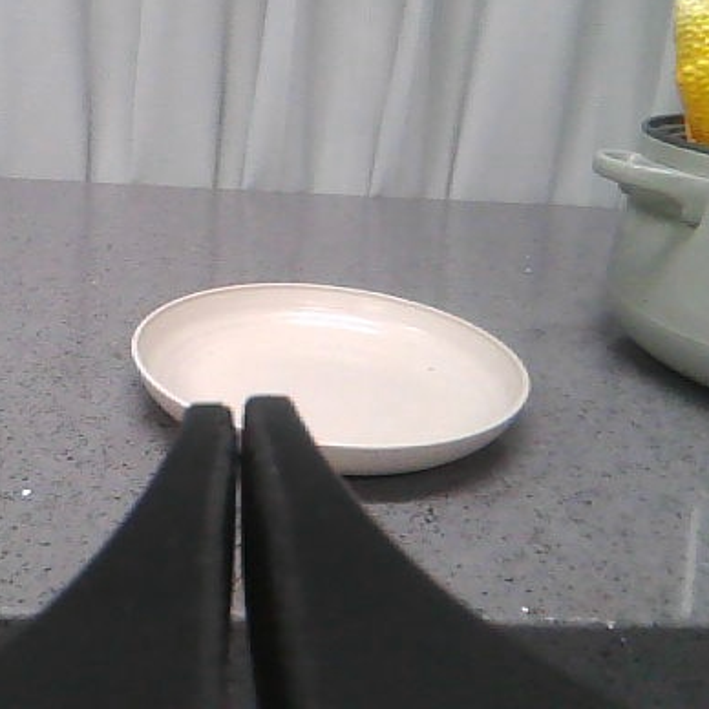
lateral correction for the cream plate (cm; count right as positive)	5
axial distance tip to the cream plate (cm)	32
